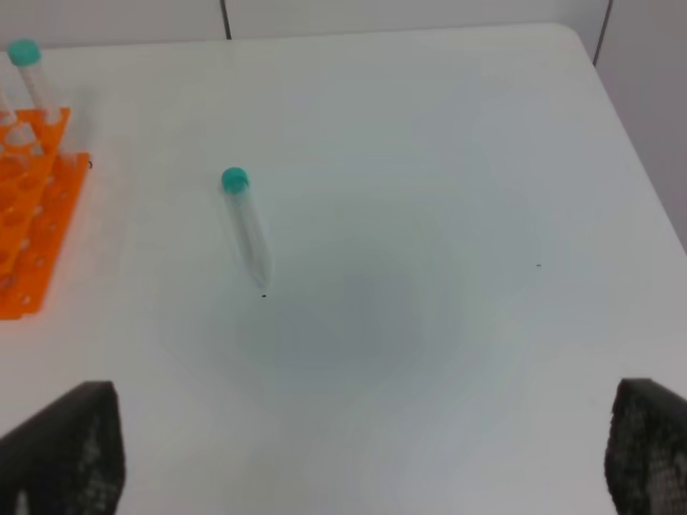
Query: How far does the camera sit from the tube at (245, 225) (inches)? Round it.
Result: I'd say 20 in.
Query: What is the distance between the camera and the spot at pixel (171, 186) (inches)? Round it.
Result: Depth: 21 in.
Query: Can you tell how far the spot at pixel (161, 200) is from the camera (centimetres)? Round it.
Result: 53 cm from the camera.
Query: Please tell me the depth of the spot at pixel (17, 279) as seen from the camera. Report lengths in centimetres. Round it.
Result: Around 46 cm.
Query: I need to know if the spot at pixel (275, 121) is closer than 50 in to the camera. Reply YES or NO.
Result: YES.
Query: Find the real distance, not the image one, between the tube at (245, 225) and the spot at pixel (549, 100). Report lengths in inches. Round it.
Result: It comes to 12 in.
